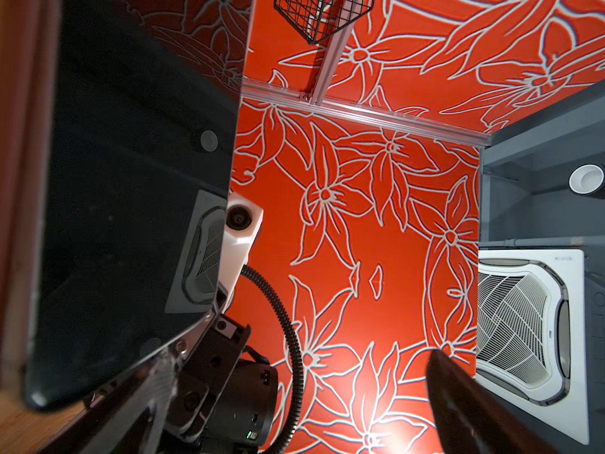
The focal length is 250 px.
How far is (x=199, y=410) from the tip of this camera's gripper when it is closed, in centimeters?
7.6

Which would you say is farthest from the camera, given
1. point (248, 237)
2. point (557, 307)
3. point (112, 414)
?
point (557, 307)

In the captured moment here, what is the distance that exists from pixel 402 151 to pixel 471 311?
0.476 metres

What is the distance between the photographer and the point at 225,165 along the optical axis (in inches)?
3.85

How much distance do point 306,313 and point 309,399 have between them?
0.645ft

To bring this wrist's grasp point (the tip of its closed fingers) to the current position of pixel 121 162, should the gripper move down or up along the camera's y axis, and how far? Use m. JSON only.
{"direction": "up", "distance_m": 0.063}

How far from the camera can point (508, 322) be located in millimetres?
1817

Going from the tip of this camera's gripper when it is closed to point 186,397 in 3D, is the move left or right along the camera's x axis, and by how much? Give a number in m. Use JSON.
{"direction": "left", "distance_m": 0.055}

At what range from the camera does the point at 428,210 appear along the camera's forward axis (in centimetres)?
75.7

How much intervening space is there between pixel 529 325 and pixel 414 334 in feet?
4.998

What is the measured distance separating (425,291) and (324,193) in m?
0.384

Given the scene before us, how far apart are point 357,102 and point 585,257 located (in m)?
1.723

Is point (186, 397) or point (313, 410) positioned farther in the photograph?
point (313, 410)

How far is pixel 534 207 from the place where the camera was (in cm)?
260.4

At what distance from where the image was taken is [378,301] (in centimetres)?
70.8

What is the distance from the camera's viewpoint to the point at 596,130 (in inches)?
72.26

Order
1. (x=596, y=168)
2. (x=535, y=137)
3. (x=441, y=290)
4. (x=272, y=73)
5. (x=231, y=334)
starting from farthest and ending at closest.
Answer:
(x=535, y=137)
(x=596, y=168)
(x=441, y=290)
(x=272, y=73)
(x=231, y=334)

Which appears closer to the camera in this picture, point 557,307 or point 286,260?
point 286,260

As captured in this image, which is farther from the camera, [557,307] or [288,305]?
[557,307]

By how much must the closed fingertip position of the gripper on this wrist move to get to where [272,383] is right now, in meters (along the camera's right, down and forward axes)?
(-0.024, 0.081, 0.133)

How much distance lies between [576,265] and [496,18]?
1.709 m

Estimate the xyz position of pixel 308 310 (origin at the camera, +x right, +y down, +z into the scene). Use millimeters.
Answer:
(15, 202, 676)

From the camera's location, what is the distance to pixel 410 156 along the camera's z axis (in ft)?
2.505

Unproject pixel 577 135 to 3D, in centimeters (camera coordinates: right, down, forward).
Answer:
(203.3, -63.3, 192.1)

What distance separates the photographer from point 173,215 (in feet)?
0.259

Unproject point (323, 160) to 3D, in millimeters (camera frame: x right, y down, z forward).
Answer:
(60, -177, 718)

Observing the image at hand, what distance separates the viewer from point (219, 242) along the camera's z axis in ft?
0.327
